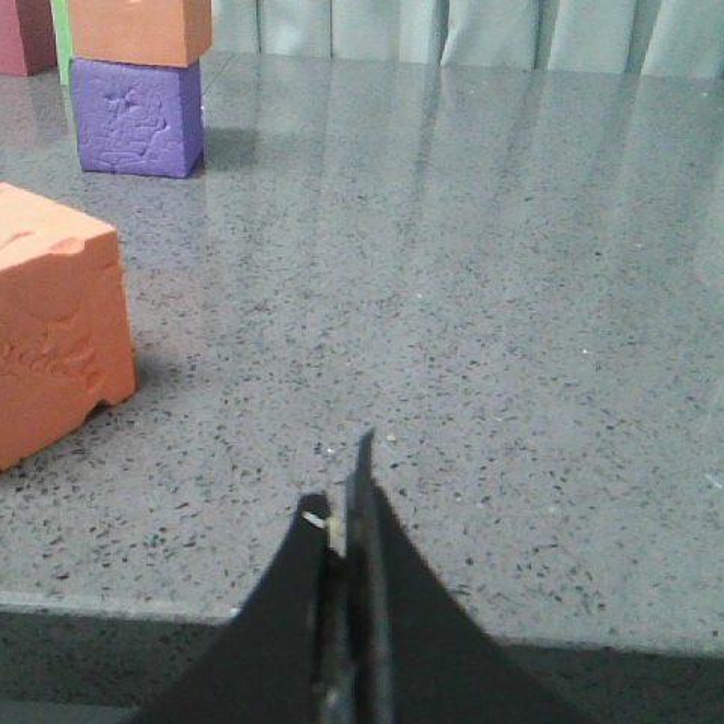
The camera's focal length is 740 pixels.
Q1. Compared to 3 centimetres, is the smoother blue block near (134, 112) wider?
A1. yep

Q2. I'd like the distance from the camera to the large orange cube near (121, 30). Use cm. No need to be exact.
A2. ~38 centimetres

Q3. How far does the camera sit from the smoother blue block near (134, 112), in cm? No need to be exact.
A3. ~40 centimetres

